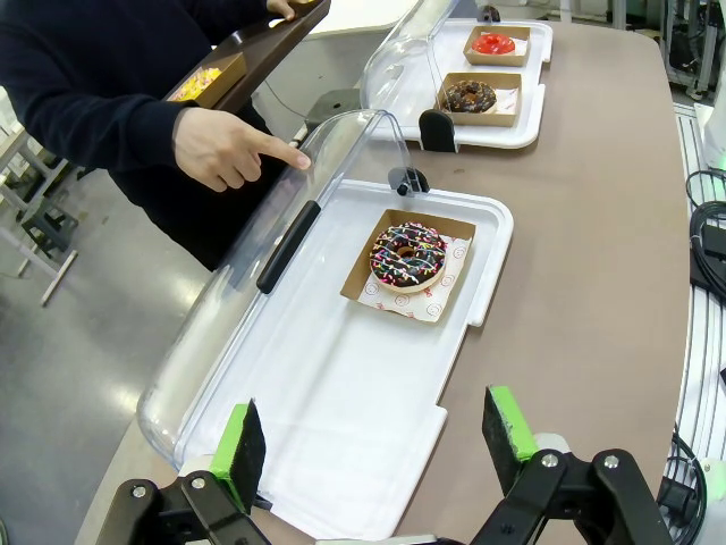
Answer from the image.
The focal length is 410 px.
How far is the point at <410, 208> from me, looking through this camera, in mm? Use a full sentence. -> From the lens, the point at <410, 208> is about 568 mm away.
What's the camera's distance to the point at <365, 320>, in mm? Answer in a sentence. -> The camera's distance to the point at <365, 320> comes out to 506 mm.
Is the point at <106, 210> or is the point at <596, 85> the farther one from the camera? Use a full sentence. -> Between the point at <106, 210> and the point at <596, 85>, the object deeper in the scene is the point at <106, 210>.
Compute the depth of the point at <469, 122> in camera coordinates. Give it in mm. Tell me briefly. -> The point at <469, 122> is at a depth of 621 mm.
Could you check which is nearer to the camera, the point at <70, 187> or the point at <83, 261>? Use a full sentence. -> Measured from the camera, the closer of the point at <70, 187> and the point at <83, 261> is the point at <83, 261>.
